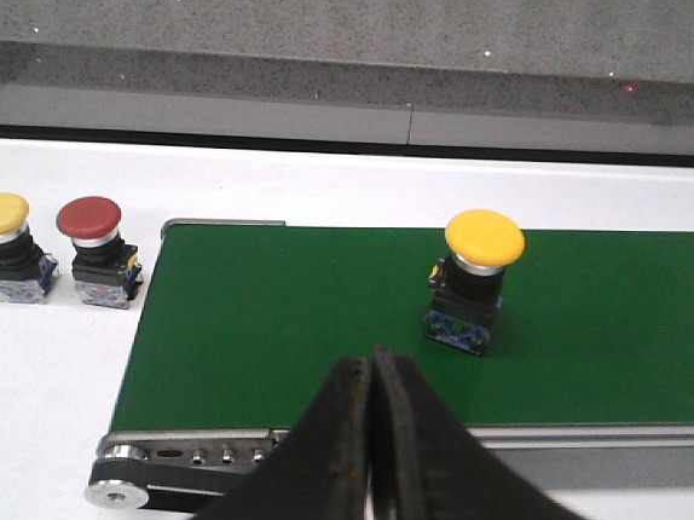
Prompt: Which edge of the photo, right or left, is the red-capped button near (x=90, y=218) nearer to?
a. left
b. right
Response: a. left

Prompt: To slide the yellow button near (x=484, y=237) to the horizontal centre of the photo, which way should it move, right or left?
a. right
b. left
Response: b. left

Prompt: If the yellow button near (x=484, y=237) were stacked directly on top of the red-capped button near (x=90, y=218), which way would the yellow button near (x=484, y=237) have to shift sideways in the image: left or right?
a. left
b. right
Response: a. left

